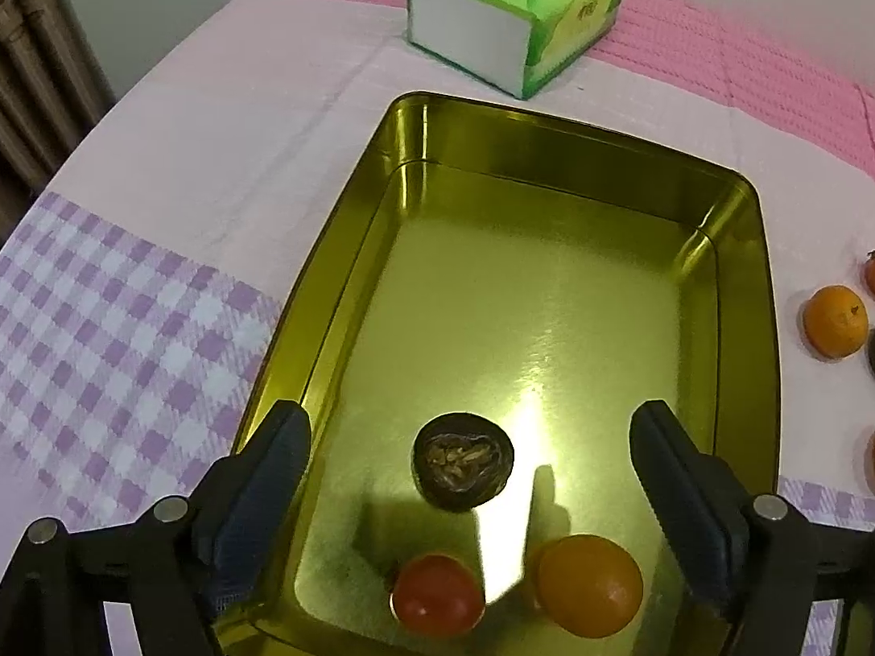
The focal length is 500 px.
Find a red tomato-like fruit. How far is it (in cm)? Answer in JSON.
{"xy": [435, 598], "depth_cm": 13.5}
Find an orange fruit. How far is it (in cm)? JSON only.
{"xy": [834, 318], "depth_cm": 20.1}
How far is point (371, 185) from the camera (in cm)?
21.1
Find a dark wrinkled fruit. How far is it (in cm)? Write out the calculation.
Location: (463, 456)
Opposite edges: (412, 462), (513, 462)
Size in the image = 513 - 412 = 101 px
Actual size: about 3.6 cm
Distance = focal length * actual size / size in the image = 500 * 3.6 / 101 = 17.8 cm
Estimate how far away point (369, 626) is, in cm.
14.8
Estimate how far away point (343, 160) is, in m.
0.257
